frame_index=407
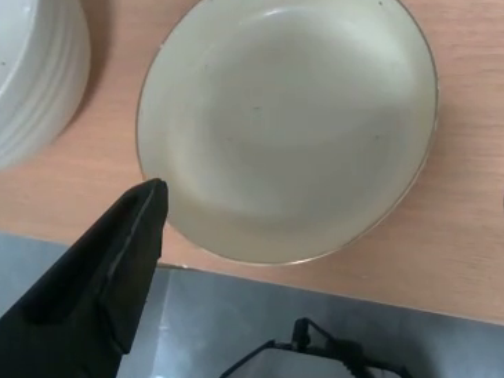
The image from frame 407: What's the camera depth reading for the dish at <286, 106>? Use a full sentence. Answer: The camera sees the dish at <286, 106> at a depth of 22.9 cm.
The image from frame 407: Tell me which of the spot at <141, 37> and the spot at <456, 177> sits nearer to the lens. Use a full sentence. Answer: From the camera's viewpoint, the closer of the spot at <141, 37> and the spot at <456, 177> is the spot at <456, 177>.
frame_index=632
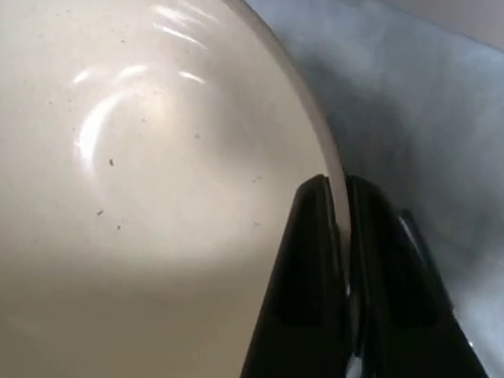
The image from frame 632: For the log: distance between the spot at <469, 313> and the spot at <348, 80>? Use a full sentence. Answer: The vector from the spot at <469, 313> to the spot at <348, 80> has a length of 39.1 cm.
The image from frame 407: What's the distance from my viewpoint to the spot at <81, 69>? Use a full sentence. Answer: The spot at <81, 69> appears at a camera distance of 25.1 cm.
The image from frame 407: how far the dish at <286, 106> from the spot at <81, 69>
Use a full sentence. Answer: The actual distance between the dish at <286, 106> and the spot at <81, 69> is close to 11.1 cm.
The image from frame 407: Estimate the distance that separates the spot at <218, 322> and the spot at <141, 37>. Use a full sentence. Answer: The vector from the spot at <218, 322> to the spot at <141, 37> has a length of 87.4 cm.
